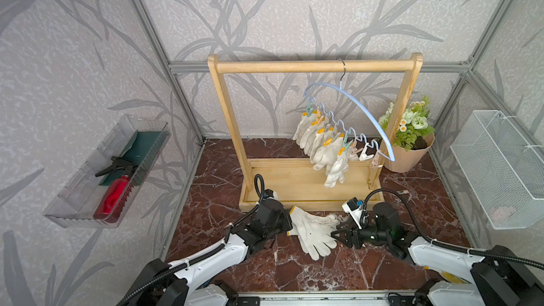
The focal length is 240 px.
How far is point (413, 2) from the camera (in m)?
0.81
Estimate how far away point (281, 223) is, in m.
0.77
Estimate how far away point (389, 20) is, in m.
0.86
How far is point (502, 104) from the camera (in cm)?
82.0
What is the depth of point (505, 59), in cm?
82.2
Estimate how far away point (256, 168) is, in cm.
110.0
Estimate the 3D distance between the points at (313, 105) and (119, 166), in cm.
76.5
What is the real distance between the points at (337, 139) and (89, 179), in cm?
70.5
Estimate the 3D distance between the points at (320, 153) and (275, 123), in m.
0.41
